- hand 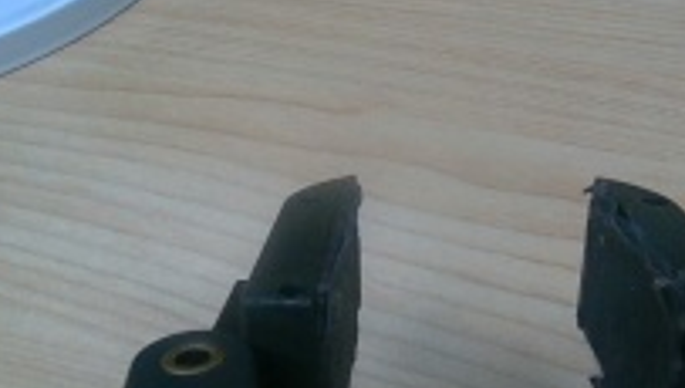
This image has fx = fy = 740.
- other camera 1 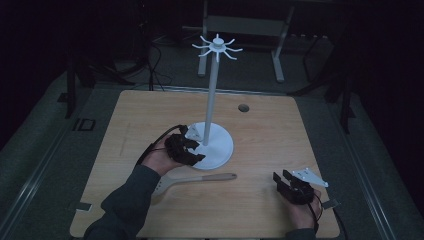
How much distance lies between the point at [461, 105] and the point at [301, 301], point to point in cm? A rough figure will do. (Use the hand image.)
I get 14 centimeters.
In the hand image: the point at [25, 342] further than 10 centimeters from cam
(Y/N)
Y.
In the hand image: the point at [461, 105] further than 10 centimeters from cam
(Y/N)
Y.
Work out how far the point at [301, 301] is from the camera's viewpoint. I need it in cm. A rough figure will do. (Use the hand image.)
7 centimeters from the camera.
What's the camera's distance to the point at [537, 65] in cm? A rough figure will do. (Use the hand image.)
The depth is 21 centimeters.
